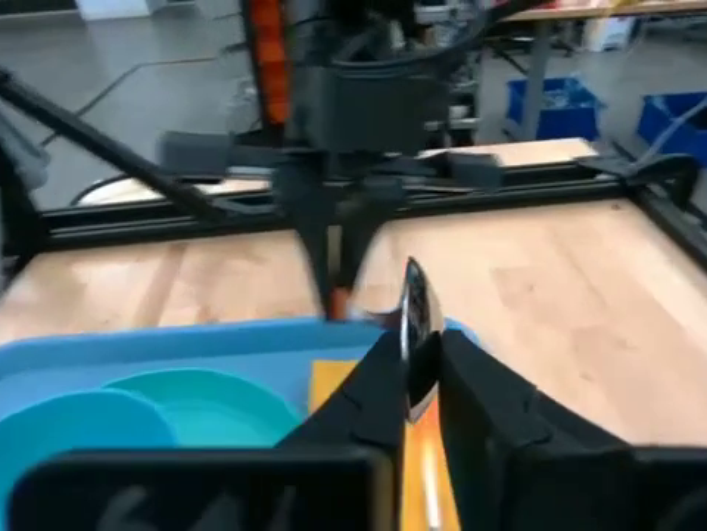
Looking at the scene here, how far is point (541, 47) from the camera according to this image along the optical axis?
2.188 meters

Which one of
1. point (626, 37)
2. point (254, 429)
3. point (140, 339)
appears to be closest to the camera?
point (254, 429)

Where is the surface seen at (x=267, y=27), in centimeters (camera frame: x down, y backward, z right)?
(-115.8, -233.8, -41.8)

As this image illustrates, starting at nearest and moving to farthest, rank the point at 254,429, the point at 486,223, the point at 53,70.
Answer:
1. the point at 254,429
2. the point at 486,223
3. the point at 53,70

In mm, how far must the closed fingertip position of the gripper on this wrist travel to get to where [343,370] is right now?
276

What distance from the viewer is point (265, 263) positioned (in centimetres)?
52.4

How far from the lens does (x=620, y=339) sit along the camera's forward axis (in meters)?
0.398

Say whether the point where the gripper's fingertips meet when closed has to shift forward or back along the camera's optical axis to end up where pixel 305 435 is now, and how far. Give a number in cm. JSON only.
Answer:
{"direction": "back", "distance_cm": 4.8}

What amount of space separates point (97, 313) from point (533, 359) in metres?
0.414

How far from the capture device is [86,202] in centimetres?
63.3

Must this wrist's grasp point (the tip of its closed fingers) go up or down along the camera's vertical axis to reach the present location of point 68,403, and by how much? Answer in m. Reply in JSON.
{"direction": "down", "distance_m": 0.064}

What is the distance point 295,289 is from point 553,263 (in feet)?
0.872

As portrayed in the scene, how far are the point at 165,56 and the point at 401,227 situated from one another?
443.6cm

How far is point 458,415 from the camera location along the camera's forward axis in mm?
81

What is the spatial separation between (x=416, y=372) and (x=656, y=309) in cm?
41.9

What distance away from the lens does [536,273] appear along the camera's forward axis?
475 millimetres

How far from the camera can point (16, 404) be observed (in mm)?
395

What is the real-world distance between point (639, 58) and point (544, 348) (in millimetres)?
4138

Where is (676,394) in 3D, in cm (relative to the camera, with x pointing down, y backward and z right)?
(9.8, -35.2, 24.6)

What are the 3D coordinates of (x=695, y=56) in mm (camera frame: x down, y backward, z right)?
(-1576, -3503, 2590)

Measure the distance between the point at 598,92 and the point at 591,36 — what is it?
853 mm

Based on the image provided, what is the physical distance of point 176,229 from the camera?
568 millimetres

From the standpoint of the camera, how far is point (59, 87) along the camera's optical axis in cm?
377.3

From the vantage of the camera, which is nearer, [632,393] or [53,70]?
[632,393]

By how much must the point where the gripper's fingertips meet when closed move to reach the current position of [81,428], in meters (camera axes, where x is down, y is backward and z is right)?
(0.080, -0.184, -0.179)

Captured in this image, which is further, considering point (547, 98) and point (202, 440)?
point (547, 98)

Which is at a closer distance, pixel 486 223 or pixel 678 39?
pixel 486 223
